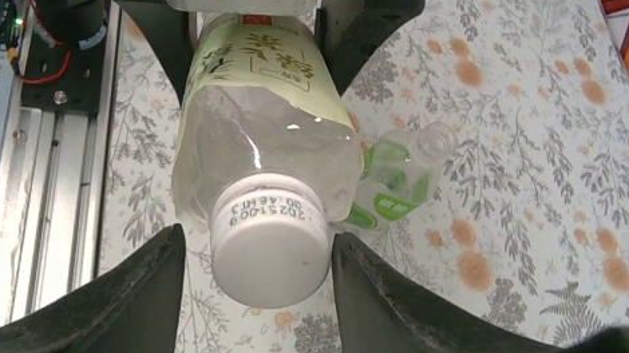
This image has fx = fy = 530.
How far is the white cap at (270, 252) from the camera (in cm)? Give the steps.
True size ≈ 3.5 cm
Edge pixels: (270, 174), (270, 308)
Size in pixels = 308 − 174 = 134 px
Depth = focal length × true size ÷ size in pixels = 530 × 3.5 ÷ 134 = 13.8 cm
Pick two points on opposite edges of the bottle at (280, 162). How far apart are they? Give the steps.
True size ≈ 5.7 cm
Edge pixels: (179, 148), (359, 174)
Size in pixels = √((359 − 179)² + (174 − 148)²) = 182 px
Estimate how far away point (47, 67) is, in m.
0.503
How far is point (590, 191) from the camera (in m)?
0.646
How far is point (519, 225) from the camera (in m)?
0.595
